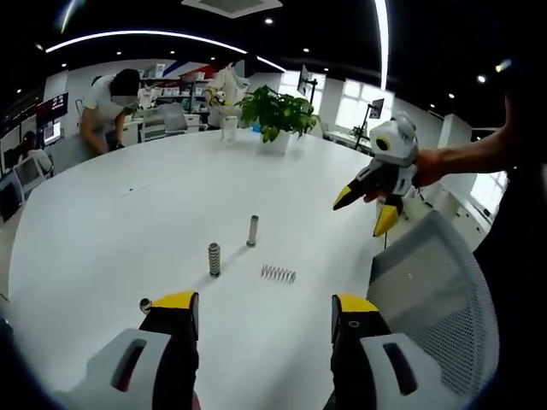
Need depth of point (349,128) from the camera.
Roughly 186.2 in from the viewpoint.

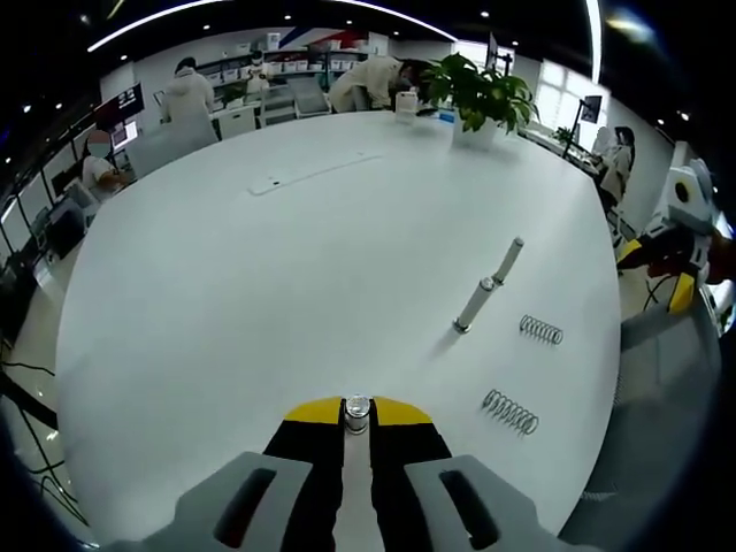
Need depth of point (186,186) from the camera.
Roughly 16.2 in from the viewpoint.

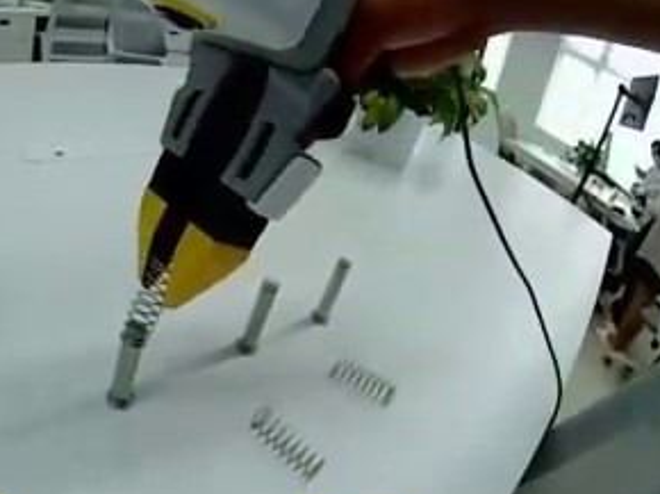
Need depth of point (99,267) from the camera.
Roughly 13.9 in from the viewpoint.

